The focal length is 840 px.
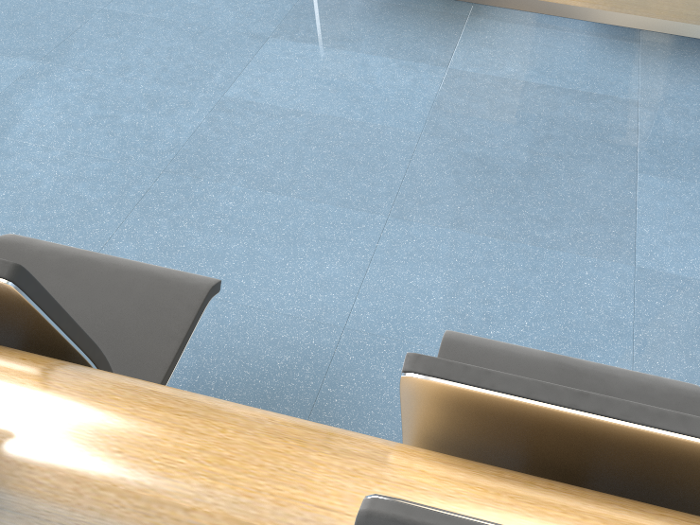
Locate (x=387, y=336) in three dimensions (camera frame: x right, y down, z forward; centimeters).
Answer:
(10, 19, 218)

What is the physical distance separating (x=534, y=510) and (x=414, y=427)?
0.22 m

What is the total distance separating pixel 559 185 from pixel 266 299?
1.06m

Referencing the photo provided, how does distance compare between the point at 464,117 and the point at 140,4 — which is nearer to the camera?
the point at 464,117

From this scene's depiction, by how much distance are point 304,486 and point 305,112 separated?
7.20 feet

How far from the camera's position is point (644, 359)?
2141mm

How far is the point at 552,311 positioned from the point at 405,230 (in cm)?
51

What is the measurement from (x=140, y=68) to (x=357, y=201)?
1.13 metres

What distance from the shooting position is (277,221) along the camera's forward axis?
2.51 meters

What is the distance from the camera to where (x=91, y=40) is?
10.9ft

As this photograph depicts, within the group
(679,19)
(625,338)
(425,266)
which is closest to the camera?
(625,338)

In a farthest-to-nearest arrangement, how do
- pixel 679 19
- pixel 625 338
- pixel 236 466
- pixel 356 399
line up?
pixel 679 19
pixel 625 338
pixel 356 399
pixel 236 466

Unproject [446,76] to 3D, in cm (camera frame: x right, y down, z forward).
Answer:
(37, -72, 321)

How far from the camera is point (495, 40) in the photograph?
3.45m

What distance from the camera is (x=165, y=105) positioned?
2973 mm

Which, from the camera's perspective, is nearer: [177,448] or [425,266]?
[177,448]

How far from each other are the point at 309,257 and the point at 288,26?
146cm

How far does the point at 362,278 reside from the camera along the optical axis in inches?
91.9

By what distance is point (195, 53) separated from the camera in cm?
327

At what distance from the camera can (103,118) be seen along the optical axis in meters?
2.89

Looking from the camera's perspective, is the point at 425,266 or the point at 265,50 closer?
the point at 425,266

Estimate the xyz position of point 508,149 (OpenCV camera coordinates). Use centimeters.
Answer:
(54, -39, 284)

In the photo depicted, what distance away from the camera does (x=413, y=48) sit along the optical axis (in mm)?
3369
